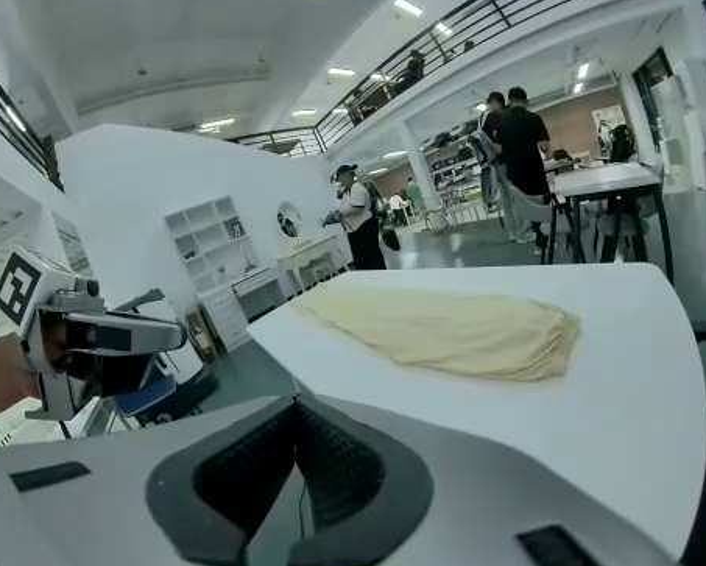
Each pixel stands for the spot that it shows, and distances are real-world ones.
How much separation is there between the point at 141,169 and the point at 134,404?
9.901 ft

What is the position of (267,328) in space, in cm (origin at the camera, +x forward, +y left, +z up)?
(86.1, 32.6, -17.8)

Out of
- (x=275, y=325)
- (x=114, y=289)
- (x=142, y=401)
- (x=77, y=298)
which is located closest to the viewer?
(x=77, y=298)

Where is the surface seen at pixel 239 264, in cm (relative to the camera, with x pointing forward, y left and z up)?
(311.0, 162.3, 27.0)

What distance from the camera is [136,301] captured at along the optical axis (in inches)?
56.07

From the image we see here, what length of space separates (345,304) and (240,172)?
11.257ft

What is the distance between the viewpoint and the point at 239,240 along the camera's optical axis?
308.6cm

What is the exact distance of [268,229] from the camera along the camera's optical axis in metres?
3.49

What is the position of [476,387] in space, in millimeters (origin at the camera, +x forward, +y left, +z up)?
(347, -196, -159)

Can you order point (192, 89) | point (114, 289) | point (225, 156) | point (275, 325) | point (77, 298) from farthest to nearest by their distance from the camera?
point (192, 89)
point (225, 156)
point (114, 289)
point (275, 325)
point (77, 298)

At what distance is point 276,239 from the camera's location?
358.5 centimetres

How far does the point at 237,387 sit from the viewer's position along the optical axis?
6.093ft

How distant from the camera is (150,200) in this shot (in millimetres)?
2290

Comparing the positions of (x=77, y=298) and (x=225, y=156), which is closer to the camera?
(x=77, y=298)

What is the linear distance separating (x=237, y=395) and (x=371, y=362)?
1.79m

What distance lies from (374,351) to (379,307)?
198 millimetres

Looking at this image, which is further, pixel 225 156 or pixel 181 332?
pixel 225 156

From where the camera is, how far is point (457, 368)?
1.275ft

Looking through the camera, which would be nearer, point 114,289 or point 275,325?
point 275,325

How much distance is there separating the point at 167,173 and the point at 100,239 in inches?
51.00

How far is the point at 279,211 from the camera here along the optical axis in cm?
364.4

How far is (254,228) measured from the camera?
131.05 inches

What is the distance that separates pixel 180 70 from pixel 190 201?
4.72 meters
